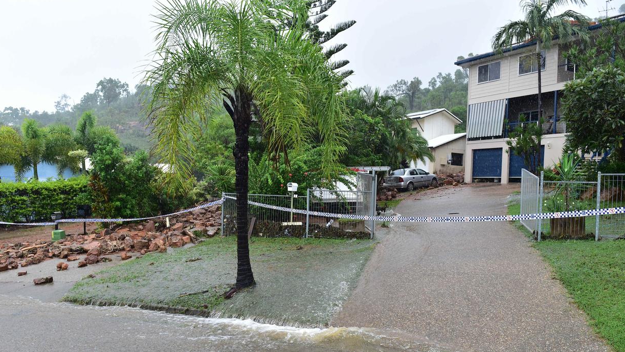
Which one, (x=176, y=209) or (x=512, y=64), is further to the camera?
(x=512, y=64)

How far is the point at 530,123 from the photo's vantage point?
2231cm

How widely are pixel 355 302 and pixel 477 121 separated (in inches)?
923

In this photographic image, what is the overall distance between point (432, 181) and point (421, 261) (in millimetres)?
19911

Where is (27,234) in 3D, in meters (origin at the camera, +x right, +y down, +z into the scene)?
(-10.44, 2.13, 14.80)

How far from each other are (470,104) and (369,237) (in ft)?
65.0

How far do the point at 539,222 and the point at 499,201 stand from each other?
861cm

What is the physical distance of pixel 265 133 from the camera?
708 cm

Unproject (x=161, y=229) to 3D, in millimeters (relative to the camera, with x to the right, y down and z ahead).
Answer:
(-5227, 1866, 14036)

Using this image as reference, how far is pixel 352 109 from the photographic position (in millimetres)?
19651

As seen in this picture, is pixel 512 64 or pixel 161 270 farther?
pixel 512 64

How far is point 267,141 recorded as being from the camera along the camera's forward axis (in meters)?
7.97

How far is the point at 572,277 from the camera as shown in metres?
6.93

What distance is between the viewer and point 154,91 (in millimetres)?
6301

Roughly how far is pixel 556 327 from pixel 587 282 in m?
1.84

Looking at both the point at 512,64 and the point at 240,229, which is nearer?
the point at 240,229

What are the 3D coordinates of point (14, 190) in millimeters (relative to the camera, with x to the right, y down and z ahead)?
(-11898, 581, 16114)

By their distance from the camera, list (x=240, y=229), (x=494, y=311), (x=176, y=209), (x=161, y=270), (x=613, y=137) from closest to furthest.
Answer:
(x=494, y=311) → (x=240, y=229) → (x=161, y=270) → (x=613, y=137) → (x=176, y=209)

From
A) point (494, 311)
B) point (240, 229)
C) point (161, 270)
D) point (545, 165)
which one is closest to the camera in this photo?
point (494, 311)

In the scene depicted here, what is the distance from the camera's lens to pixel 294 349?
510 cm

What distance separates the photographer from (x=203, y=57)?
635cm

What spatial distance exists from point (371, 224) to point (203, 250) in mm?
4585

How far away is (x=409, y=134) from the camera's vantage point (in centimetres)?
2464
